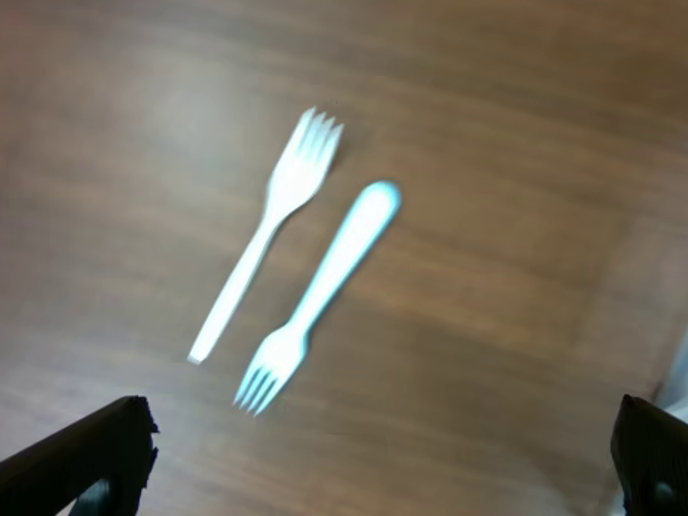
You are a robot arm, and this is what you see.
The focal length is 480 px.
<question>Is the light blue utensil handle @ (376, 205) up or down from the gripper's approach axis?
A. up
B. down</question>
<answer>B</answer>
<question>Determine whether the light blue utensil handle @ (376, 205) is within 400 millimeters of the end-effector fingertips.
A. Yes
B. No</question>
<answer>A</answer>
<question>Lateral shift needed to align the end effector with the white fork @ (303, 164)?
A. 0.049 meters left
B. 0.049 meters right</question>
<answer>A</answer>
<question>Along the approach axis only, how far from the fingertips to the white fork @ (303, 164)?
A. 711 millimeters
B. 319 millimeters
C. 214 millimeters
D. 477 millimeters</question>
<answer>C</answer>
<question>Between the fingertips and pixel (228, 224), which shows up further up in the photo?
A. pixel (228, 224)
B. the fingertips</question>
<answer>A</answer>
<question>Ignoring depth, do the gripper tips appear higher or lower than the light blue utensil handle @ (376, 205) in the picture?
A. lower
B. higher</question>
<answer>A</answer>
